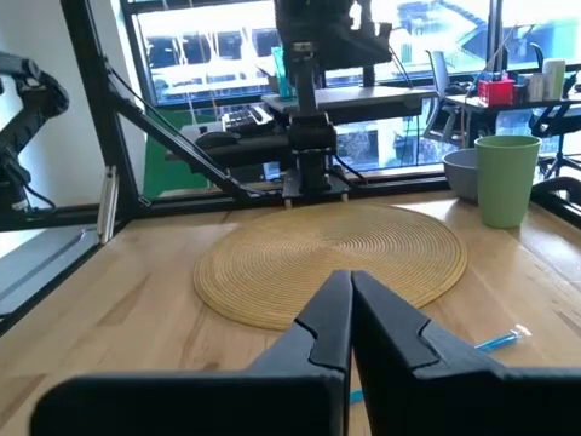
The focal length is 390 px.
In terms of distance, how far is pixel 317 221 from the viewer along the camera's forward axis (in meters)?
0.654

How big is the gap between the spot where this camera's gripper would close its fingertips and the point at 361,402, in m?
0.224

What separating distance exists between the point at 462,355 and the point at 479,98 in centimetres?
274.7

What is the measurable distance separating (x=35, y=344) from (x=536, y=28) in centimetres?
404.5

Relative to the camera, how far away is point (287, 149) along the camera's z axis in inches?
40.54

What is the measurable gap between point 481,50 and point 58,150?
3.606 m

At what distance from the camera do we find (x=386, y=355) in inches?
2.74

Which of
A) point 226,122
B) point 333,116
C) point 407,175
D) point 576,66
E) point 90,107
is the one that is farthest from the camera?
point 576,66

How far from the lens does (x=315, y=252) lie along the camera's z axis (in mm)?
540

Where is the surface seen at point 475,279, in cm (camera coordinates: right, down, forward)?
(21.1, 7.0, 43.4)

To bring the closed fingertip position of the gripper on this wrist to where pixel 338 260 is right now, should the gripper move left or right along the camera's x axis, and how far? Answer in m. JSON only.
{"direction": "right", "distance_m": 0.045}

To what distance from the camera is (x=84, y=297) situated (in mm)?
506

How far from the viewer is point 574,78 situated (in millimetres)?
2242

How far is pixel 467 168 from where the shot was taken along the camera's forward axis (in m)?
0.623

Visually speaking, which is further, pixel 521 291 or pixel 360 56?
pixel 360 56

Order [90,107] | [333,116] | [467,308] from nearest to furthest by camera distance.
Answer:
[467,308], [90,107], [333,116]

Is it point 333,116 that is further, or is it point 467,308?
point 333,116

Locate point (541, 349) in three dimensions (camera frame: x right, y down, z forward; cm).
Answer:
(21.4, 11.2, 31.9)

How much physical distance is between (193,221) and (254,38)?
9.551ft

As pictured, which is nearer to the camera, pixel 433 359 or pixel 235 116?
pixel 433 359

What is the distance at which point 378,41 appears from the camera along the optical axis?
0.493 m

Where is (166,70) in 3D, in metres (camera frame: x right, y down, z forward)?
(-1.042, -1.240, 3.383)

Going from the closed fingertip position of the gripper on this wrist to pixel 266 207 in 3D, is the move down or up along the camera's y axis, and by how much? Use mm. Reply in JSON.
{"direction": "up", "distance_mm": 38}

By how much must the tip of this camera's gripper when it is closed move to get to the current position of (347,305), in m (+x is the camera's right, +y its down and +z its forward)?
(-0.006, -0.001, -0.027)

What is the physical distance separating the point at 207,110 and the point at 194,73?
12.57 inches

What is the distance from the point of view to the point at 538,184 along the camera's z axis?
62.0 cm

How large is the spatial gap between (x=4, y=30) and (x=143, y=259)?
308.6cm
